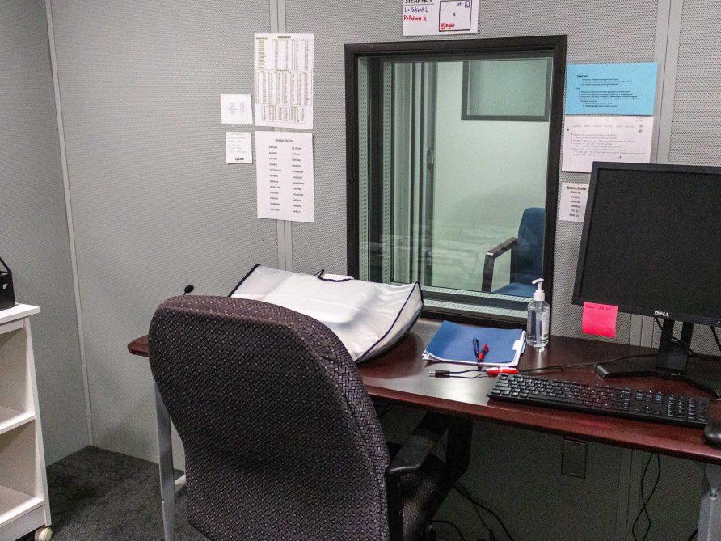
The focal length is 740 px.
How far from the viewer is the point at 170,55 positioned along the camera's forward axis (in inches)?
95.7

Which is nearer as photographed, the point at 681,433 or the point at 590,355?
the point at 681,433

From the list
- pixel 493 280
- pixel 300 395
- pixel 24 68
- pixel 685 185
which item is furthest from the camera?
pixel 24 68

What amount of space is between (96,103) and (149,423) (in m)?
1.18

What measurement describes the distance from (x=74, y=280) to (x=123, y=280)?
0.24 meters

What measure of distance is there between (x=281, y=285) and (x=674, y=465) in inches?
45.6

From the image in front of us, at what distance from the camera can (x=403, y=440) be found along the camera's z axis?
90.4 inches

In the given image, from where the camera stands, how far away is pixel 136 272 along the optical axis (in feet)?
8.75

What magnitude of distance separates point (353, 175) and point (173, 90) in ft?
2.36

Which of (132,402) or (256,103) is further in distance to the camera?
(132,402)

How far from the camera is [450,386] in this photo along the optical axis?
5.50 feet

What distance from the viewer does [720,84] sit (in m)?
1.74

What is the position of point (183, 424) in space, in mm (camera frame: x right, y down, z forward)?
(-372, 322, 1543)

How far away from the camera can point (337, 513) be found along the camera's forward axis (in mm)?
1464

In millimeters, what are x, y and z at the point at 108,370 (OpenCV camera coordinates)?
(-958, 382, 2808)

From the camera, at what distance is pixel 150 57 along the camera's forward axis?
8.09ft

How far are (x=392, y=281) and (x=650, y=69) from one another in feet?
3.12

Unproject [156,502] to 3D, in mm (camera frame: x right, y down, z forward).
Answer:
(-698, 794, 2513)

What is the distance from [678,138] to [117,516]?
2.05 meters

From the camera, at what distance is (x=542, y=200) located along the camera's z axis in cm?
204

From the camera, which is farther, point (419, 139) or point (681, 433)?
point (419, 139)

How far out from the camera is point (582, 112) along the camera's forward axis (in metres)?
1.88

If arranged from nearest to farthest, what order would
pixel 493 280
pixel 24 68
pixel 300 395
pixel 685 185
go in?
pixel 300 395
pixel 685 185
pixel 493 280
pixel 24 68
